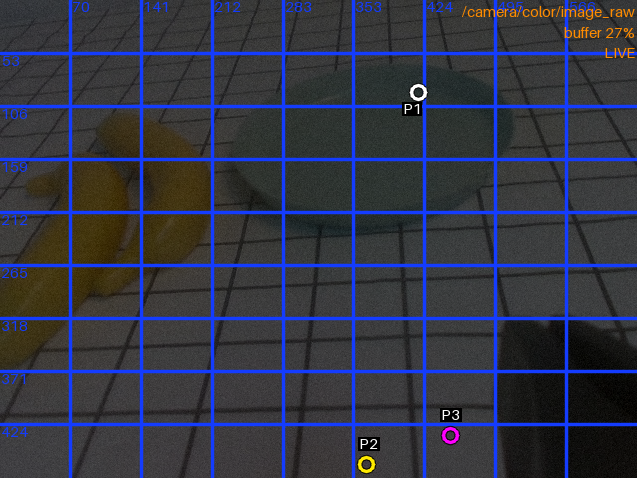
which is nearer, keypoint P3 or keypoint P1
Keypoint P3.

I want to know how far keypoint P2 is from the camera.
About 26.3 cm.

